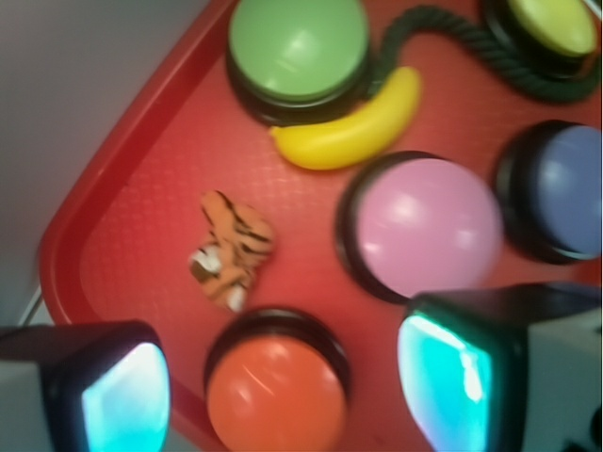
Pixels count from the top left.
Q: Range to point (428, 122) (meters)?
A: About 0.183 m from the camera.
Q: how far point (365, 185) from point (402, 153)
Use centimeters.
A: Looks like 3.1 cm.
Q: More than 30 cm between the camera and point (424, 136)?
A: no
